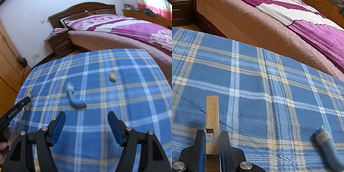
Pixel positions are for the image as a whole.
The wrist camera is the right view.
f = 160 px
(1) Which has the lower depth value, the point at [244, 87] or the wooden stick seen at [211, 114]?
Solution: the wooden stick seen at [211, 114]
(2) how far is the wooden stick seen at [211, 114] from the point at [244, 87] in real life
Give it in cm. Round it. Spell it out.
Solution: nine centimetres
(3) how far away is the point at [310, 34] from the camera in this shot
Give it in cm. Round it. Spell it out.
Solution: eighty-five centimetres
